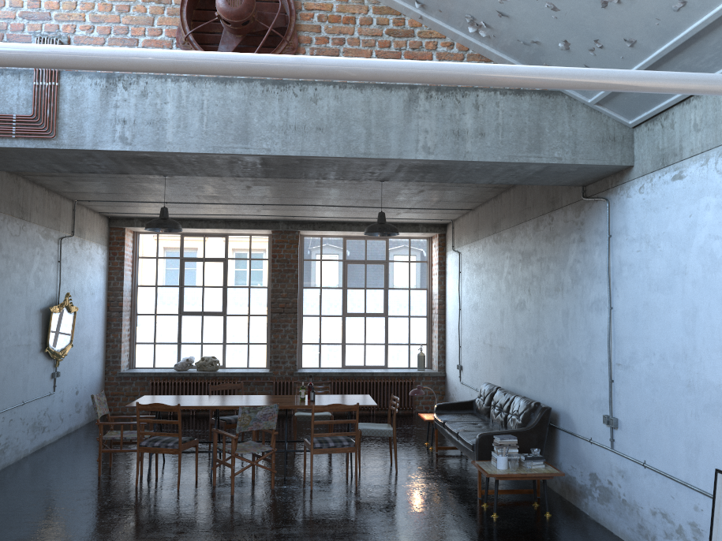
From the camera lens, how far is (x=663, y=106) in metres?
5.69

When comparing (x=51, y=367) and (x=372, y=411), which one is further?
(x=372, y=411)

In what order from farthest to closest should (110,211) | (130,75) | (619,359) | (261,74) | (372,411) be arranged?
(372,411)
(110,211)
(619,359)
(130,75)
(261,74)

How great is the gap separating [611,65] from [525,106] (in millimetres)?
900

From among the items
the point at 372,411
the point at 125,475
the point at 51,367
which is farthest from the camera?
the point at 372,411

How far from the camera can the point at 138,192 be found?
36.0ft

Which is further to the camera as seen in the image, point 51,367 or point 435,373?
point 435,373

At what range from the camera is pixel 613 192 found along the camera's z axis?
672cm

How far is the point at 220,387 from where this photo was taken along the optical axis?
1040 centimetres

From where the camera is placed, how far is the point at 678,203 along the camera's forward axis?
5.55 metres

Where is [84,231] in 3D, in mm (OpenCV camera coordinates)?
(-4883, -690, 12399)

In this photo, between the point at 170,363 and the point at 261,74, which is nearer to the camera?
the point at 261,74

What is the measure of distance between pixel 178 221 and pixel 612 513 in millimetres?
10126

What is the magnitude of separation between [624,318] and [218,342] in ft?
33.1

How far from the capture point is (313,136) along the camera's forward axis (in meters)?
6.06

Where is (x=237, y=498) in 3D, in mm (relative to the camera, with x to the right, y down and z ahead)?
(-1369, 2525, 7784)

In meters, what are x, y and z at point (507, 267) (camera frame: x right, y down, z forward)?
(2.14, -0.04, 10.16)

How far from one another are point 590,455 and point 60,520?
211 inches

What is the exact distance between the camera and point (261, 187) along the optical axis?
34.0ft

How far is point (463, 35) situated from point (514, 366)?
5122 mm

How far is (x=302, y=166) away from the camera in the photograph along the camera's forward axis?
6.48 metres

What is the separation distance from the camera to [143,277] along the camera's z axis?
48.6 ft

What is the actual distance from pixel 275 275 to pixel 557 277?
24.0 feet
